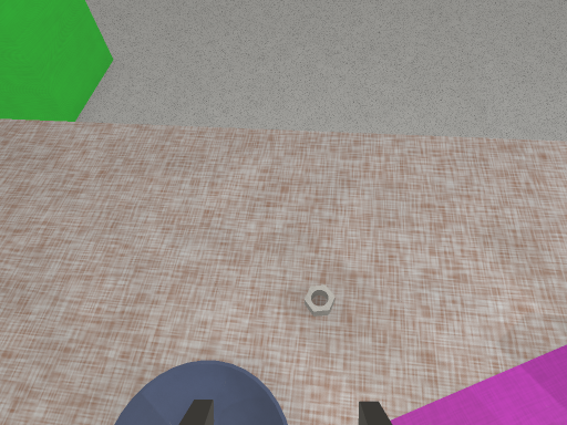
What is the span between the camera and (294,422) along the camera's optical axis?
12.77 inches

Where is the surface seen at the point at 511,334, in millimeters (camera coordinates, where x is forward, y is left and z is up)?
(353, -207, -111)

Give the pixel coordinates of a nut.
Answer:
[315,308]

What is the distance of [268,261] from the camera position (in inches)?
16.22

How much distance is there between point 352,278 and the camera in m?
0.395

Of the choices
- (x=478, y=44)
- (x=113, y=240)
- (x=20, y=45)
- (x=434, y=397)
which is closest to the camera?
(x=434, y=397)

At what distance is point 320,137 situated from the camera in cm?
51.2

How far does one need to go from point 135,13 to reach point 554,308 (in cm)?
241.2

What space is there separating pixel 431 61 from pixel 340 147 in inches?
58.77

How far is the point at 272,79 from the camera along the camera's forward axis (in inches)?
68.54

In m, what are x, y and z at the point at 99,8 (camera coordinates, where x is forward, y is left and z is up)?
(2.223, 1.058, 1.173)

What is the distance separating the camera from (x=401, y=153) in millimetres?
486

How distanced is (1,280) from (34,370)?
119mm

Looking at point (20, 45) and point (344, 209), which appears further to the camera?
point (20, 45)

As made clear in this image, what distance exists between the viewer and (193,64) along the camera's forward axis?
184.6 centimetres

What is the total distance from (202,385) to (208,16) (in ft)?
7.089

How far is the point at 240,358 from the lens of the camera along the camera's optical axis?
357mm

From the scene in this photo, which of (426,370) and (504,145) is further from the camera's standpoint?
(504,145)
